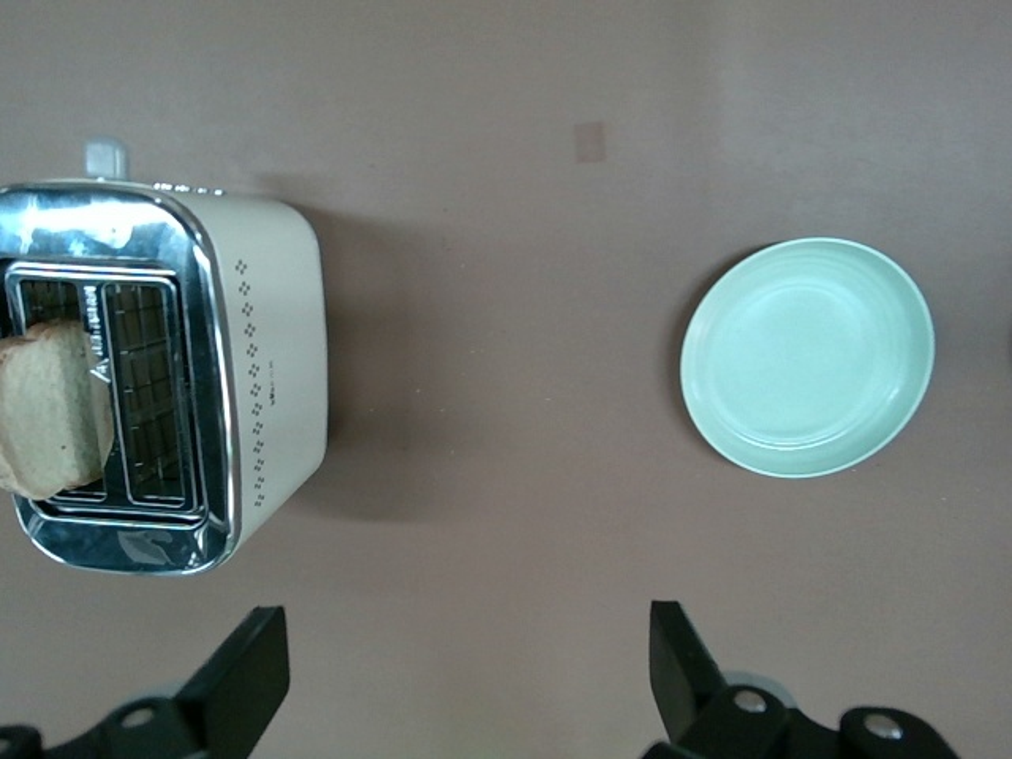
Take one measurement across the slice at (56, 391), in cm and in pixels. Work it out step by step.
Physical size ≈ 10.4 cm
Edge pixels: (56, 321), (56, 492)
Apparent size = 492 - 321 = 171 px
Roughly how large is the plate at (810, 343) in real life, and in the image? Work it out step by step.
Physical size ≈ 19.7 cm
Edge pixels: (682, 357), (933, 357)
Apparent size = 933 - 682 = 251 px
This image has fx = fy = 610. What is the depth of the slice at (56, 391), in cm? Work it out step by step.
Distance = focal length * physical size / apparent size = 610 * 10.4 / 171 = 37.1 cm
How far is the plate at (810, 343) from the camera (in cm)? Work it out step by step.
Distance = focal length * physical size / apparent size = 610 * 19.7 / 251 = 47.9 cm
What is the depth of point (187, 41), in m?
0.485
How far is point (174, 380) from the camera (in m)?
0.365
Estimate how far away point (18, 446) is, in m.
0.345
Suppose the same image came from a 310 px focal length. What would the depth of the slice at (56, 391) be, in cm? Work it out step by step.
Distance = focal length * physical size / apparent size = 310 * 10.4 / 171 = 18.9 cm
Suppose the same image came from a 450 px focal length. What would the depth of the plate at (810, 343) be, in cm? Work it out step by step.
Distance = focal length * physical size / apparent size = 450 * 19.7 / 251 = 35.3 cm
